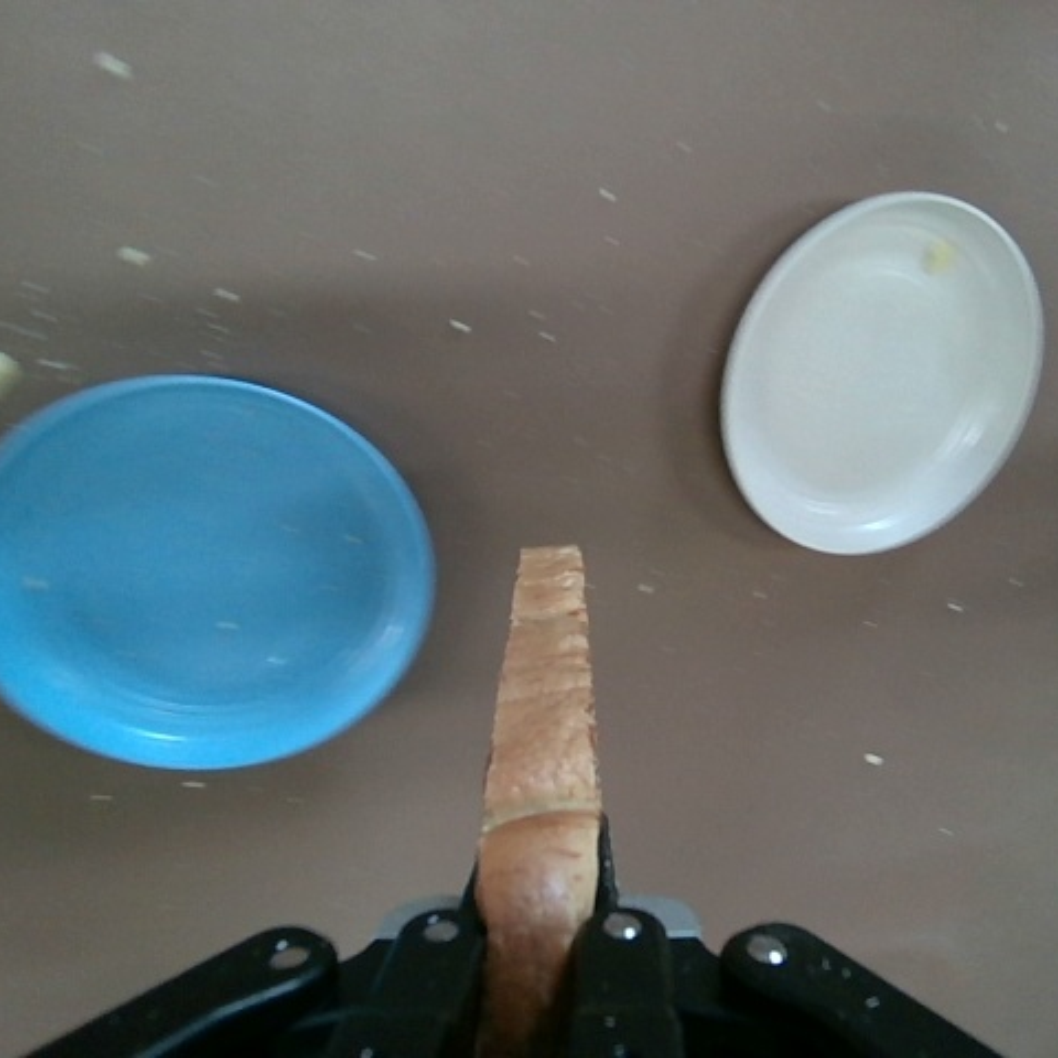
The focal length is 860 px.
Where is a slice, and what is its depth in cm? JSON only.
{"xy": [538, 849], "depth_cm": 12.3}
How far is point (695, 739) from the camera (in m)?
0.552
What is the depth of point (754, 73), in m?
0.401
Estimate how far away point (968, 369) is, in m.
0.491
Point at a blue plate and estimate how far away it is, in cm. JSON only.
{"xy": [190, 563], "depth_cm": 40.0}
